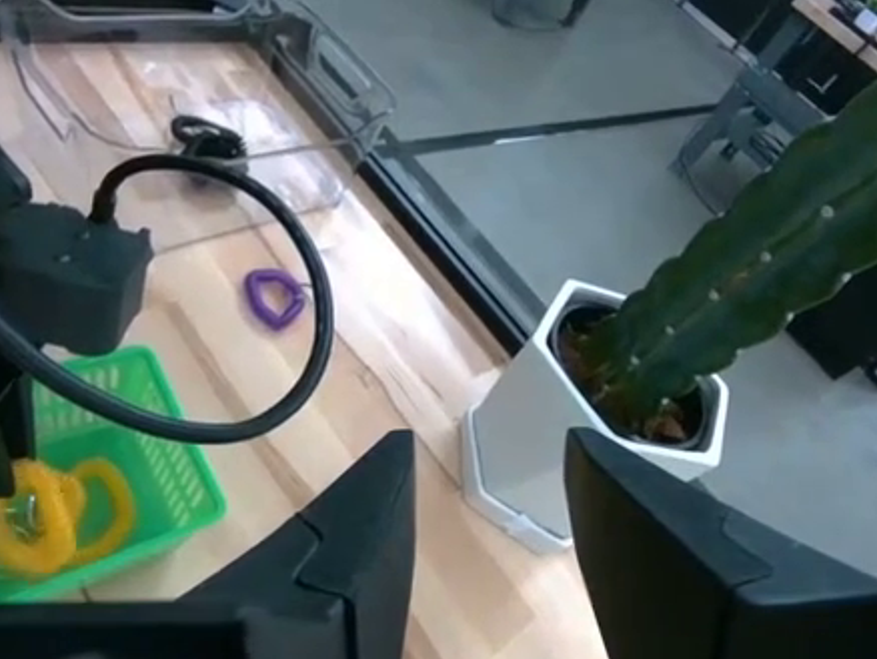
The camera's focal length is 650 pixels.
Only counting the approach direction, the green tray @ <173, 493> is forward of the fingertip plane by 21.5 centimeters.
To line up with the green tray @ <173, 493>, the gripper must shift left.
